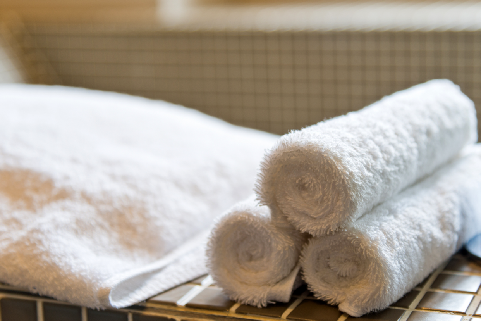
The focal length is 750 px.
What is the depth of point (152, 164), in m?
0.900
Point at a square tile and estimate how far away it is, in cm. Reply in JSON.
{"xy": [445, 301], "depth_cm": 69.4}
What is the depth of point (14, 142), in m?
0.916
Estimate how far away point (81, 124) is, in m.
0.988
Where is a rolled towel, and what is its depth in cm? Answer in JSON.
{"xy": [365, 155], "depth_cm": 64.6}
